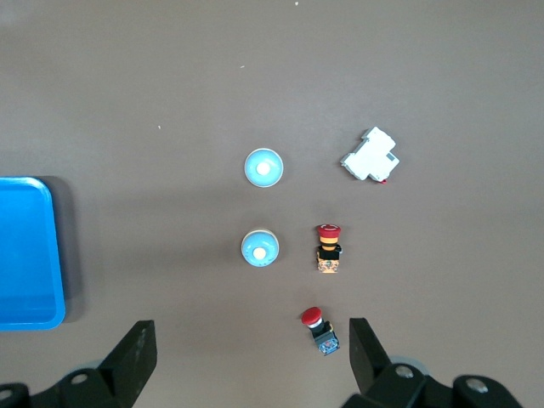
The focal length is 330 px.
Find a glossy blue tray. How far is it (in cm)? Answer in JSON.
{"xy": [31, 280], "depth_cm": 57.9}
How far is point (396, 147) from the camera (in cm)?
54.2
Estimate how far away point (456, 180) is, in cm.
55.0
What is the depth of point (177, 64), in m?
0.52
